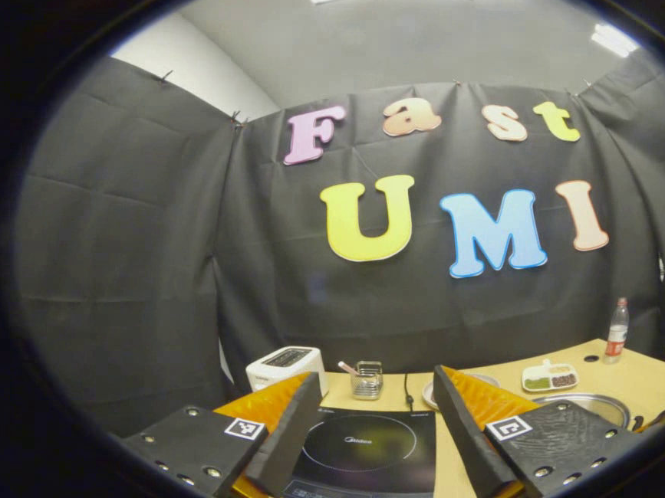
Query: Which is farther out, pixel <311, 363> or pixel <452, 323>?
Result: Pixel <452, 323>.
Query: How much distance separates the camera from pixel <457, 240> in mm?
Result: About 756 mm.
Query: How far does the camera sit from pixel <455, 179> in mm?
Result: About 790 mm.
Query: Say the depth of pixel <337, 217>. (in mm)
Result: About 899 mm.
